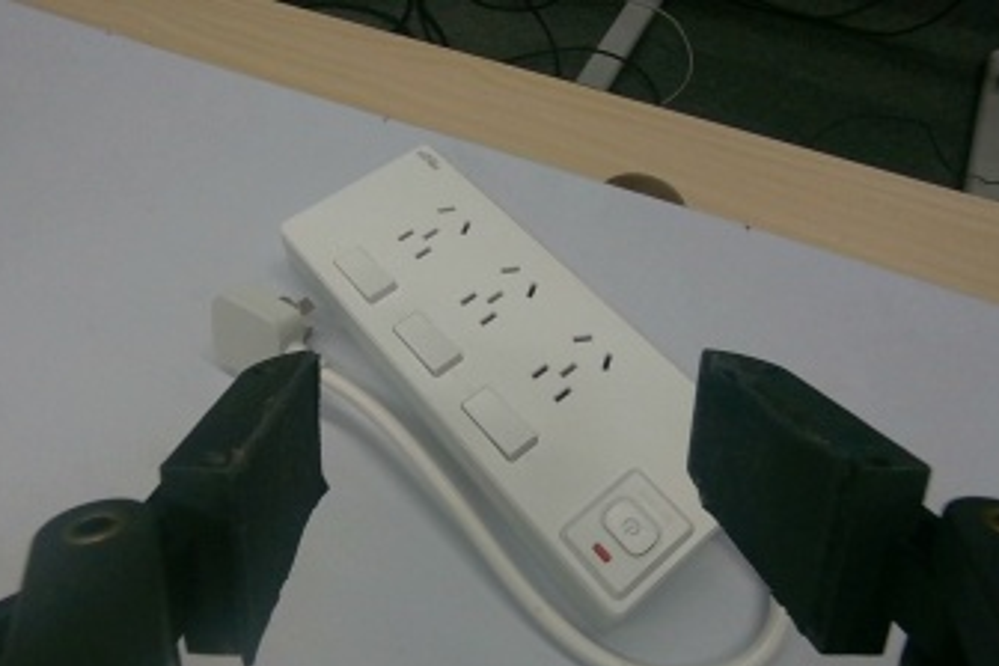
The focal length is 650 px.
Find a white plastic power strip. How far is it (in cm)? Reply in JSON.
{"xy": [495, 402], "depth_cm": 24.3}
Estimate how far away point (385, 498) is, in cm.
25.1
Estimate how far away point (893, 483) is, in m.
0.067
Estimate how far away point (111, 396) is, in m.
0.275
